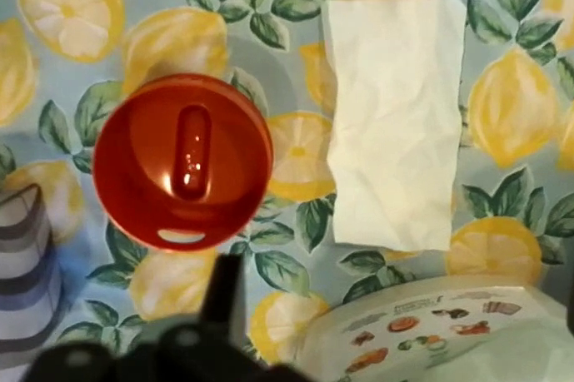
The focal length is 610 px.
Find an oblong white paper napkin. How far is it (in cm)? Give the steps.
Pixel: (397, 123)
Endpoints: (332, 122), (461, 122)
Span in pixels = 461 - 332 = 129 px
Physical span ≈ 9.6 cm
Distance from the camera = focal length · physical span / span in pixels = 610 · 9.6 / 129 = 45.4 cm
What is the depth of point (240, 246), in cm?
49.9
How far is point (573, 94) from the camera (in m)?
0.471
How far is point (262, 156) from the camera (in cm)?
45.6
